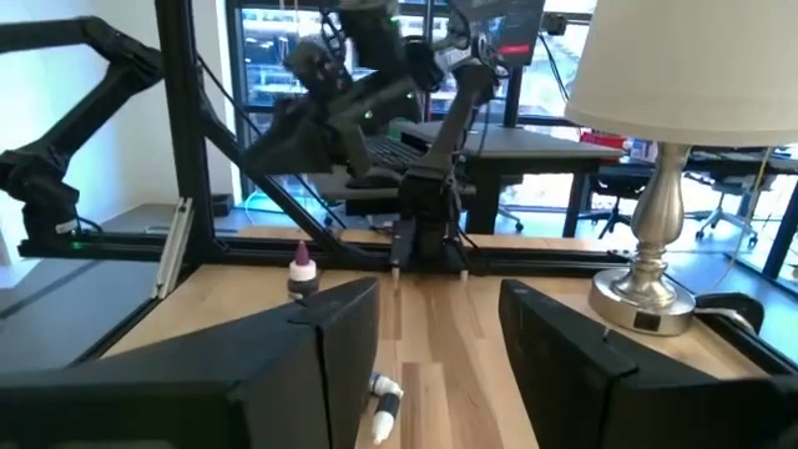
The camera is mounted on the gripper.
| fingertips to the lamp along approach axis | 304 mm |
| claw alignment to the lamp | 252 mm to the right and 46 mm up |
